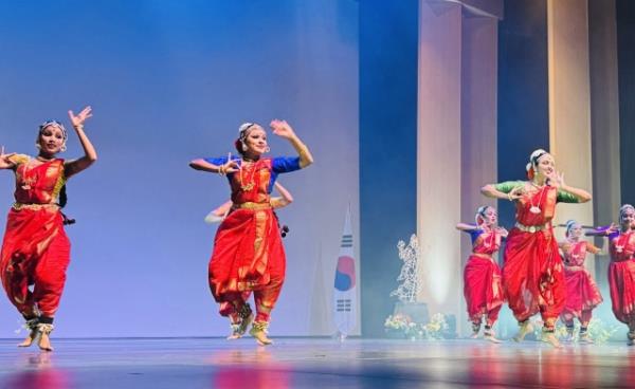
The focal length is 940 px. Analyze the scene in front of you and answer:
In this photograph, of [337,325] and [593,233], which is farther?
[337,325]

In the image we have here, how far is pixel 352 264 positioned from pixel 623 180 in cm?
308

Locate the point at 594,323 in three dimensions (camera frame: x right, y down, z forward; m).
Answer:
(2.79, 1.31, 9.47)

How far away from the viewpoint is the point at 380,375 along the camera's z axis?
94.0 inches

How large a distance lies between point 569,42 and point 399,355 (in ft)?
21.9

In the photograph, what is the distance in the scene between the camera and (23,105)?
8.68m

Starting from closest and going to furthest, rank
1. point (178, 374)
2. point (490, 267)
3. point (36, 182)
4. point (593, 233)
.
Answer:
point (178, 374) < point (36, 182) < point (593, 233) < point (490, 267)

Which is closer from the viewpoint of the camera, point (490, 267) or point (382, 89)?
point (490, 267)

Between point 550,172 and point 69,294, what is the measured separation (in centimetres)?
481

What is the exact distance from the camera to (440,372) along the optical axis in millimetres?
2521

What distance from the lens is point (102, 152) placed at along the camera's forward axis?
9.07m

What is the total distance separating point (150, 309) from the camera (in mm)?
9172

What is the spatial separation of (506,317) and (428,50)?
3.10 m

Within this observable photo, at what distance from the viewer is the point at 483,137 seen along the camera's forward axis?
10.7m

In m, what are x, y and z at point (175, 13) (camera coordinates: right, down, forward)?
(-1.46, -1.86, 9.62)

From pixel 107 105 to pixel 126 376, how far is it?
278 inches

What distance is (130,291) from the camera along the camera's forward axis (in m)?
9.05

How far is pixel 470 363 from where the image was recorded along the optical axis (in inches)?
127

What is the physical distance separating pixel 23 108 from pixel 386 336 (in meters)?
4.57

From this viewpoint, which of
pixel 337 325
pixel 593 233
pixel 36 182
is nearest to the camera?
pixel 36 182

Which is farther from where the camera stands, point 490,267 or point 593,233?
point 490,267

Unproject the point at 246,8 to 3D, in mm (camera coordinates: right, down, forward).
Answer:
(-773, -2009, 10164)

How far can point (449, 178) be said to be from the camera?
10.6 m
